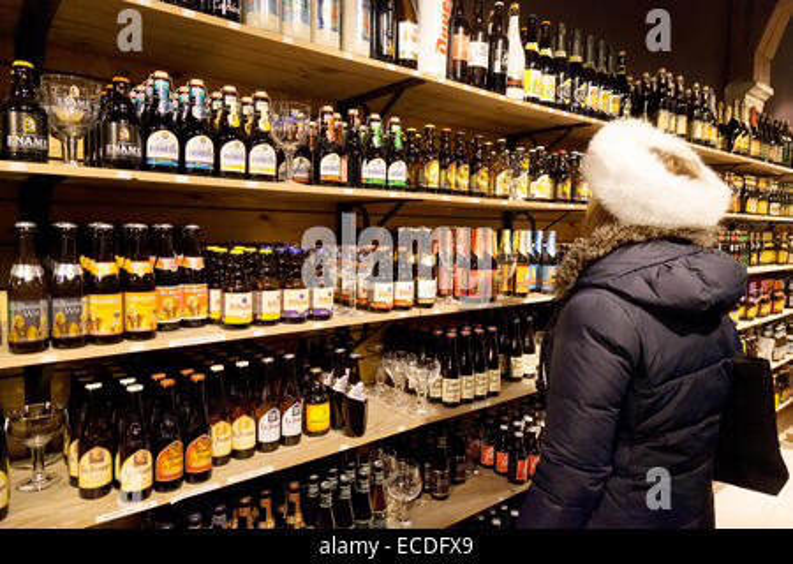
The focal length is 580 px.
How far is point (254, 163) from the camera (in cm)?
127.8
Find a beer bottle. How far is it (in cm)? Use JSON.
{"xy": [27, 296], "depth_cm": 106.8}
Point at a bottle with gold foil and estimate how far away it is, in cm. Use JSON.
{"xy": [96, 446], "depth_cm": 116.0}
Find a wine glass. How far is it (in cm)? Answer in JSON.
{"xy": [71, 110], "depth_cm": 107.0}
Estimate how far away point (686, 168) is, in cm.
109.7
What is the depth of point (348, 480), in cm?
152.0
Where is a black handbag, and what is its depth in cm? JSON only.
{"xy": [751, 432], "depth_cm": 112.5}
